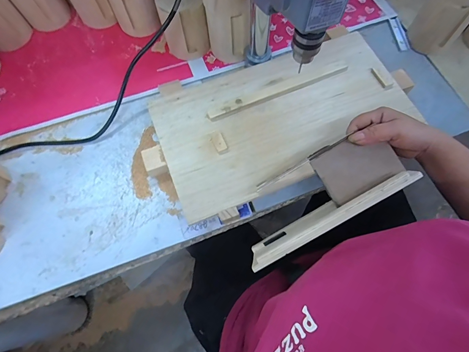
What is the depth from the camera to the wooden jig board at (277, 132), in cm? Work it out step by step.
Edge pixels: (165, 163), (390, 74)
True size across the line of sight ≈ 37.8 cm
Apparent size = √((390 - 165)² + (163 - 74)²) = 242 px
Focal length ≈ 300 px
Distance from the camera = focal length × true size / apparent size = 300 × 37.8 / 242 = 46.9 cm
